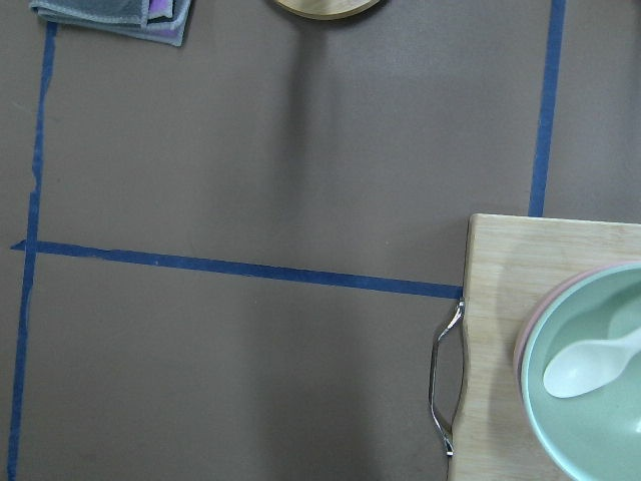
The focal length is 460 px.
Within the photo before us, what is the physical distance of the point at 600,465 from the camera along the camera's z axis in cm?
27.7

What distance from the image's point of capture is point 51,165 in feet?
1.279

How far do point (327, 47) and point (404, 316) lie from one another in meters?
0.216

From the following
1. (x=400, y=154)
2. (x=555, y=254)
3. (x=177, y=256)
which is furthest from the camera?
(x=177, y=256)

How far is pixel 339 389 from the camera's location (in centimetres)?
36.1

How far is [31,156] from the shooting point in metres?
0.392

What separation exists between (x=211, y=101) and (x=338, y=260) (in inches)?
6.38

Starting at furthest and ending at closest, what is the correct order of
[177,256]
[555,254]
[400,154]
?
[177,256], [400,154], [555,254]

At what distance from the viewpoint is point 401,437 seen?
1.164ft

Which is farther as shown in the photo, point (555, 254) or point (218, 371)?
point (218, 371)

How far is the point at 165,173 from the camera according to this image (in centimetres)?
37.7

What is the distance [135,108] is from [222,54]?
0.277ft

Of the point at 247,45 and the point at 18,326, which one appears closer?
the point at 247,45

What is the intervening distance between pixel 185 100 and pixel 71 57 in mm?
108

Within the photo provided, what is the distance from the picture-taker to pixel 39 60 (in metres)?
0.390

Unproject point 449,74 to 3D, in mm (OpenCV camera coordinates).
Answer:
(96, -123, 348)

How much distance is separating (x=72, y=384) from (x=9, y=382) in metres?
0.059

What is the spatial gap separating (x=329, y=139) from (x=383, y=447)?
0.241 metres

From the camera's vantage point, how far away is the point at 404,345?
1.161 ft

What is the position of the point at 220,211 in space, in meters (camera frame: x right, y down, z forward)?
(-0.081, -0.022, 0.371)

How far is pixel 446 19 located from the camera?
1.141ft

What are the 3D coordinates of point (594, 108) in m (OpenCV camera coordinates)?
(0.198, -0.094, 0.335)
